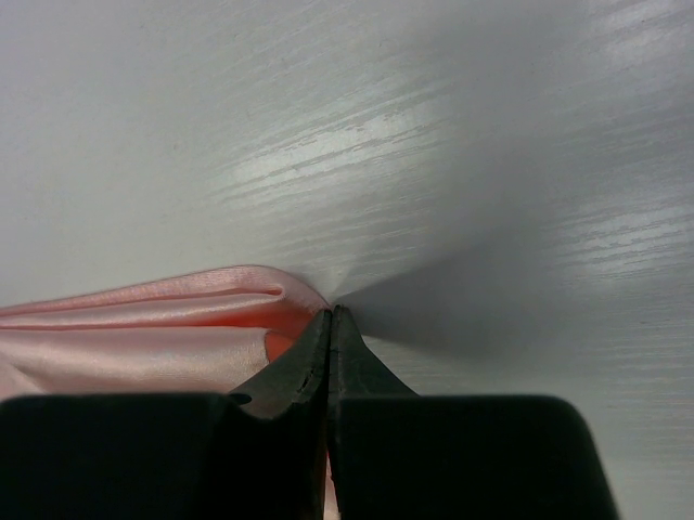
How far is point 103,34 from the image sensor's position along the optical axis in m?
0.14

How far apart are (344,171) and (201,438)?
11.0 cm

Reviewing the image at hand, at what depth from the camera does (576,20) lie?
3.91 inches

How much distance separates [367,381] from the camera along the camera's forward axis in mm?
83

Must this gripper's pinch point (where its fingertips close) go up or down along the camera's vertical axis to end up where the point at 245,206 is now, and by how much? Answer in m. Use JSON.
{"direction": "up", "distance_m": 0.039}

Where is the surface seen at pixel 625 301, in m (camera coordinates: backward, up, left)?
(-0.119, -0.011, -0.077)

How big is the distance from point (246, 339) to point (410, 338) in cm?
6.5

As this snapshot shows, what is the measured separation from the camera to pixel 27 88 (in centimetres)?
16.3

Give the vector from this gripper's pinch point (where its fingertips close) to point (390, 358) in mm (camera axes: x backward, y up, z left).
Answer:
(-4, -15, -20)

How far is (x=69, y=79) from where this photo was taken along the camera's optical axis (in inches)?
6.10

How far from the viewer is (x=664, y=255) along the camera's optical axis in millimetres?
112

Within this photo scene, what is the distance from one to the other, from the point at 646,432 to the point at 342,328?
0.10 m

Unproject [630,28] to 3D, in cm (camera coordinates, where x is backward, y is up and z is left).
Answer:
(-9.7, 5.4, -6.4)

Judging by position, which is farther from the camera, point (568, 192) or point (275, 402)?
point (568, 192)

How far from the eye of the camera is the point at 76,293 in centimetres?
20.0

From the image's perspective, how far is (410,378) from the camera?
154 millimetres

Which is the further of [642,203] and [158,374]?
[158,374]

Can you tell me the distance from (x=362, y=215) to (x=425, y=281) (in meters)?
0.03

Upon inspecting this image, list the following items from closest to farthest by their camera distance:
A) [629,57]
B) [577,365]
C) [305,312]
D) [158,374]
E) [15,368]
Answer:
[629,57] → [577,365] → [305,312] → [158,374] → [15,368]

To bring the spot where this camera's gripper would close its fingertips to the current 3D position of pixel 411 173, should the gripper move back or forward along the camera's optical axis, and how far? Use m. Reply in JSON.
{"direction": "back", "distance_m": 0.023}

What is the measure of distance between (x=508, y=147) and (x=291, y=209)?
70mm

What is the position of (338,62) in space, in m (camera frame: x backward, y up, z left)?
(-0.121, 0.057, 0.003)

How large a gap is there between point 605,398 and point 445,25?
0.12m

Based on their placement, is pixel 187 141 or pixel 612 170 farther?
pixel 187 141

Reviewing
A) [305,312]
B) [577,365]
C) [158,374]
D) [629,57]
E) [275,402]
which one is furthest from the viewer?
[158,374]

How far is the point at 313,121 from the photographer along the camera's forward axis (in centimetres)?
13.0

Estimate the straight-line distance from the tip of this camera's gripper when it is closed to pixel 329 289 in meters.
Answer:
0.01
